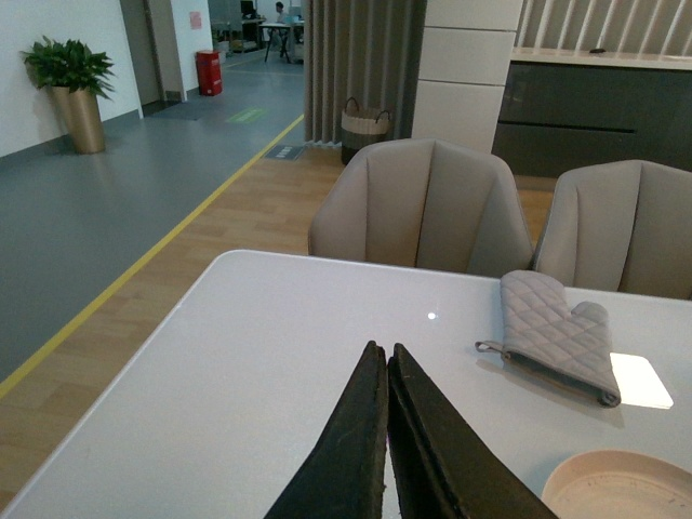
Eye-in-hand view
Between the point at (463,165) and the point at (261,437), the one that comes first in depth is the point at (261,437).
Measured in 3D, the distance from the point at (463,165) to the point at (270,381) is 563 mm.
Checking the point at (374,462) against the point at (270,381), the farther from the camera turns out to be the point at (270,381).
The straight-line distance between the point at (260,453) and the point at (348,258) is 508 mm.
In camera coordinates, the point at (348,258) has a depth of 915 mm.
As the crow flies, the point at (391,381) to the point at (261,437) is 448 mm.
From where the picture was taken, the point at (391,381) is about 85 mm away.
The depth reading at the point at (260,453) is 467 mm.
